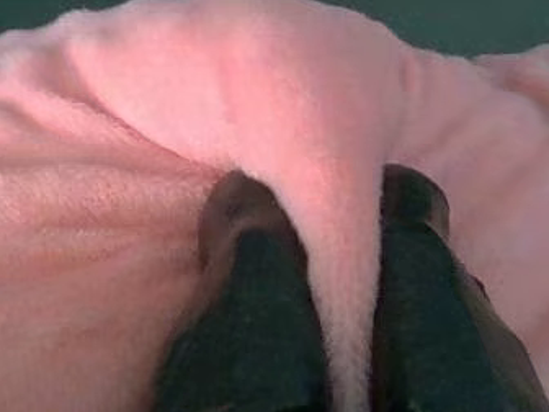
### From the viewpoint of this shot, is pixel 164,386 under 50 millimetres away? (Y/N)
N

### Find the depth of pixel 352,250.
70 millimetres

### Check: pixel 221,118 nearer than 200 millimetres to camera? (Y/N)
Y

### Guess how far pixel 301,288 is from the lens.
67 millimetres

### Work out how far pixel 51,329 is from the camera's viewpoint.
84 millimetres

